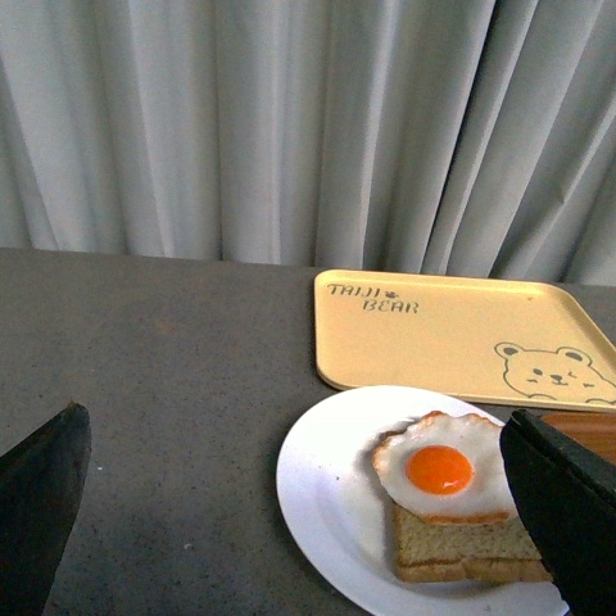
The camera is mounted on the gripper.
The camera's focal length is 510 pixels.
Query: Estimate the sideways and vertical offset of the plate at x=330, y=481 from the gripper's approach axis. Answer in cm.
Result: 5.4 centimetres right; 22.8 centimetres down
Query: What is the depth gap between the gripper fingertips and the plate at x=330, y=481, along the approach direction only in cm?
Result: ~19.0 centimetres
